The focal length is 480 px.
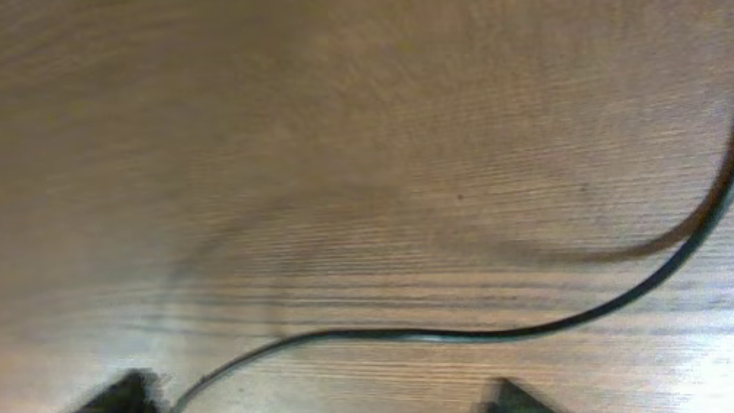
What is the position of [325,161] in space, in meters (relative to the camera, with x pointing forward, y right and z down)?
(0.220, -0.020, -0.021)

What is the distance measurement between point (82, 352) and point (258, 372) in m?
0.141

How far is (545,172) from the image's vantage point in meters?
0.196

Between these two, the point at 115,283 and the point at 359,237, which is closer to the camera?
the point at 359,237

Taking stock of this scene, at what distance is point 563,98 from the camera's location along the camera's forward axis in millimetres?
187

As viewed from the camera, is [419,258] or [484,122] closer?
[484,122]

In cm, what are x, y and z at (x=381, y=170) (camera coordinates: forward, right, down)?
(21.4, 0.6, -1.6)

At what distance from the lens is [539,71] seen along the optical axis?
7.34 inches

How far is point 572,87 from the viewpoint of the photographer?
0.185 metres

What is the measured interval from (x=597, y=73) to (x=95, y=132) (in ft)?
0.806

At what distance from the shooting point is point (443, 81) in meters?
0.197

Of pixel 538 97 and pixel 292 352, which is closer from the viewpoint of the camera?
pixel 538 97

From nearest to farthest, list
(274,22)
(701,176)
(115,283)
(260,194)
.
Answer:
(701,176), (274,22), (260,194), (115,283)

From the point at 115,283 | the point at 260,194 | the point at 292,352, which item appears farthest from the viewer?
the point at 115,283

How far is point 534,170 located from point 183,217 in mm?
177

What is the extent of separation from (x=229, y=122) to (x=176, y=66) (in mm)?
38

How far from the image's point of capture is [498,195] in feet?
0.668

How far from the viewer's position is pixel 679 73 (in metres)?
0.175

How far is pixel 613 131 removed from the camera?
7.29 inches

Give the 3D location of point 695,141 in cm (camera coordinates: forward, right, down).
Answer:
(17.9, 11.6, -2.3)

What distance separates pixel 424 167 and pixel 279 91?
75 mm

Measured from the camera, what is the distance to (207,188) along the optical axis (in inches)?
9.57

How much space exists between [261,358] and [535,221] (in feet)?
0.540
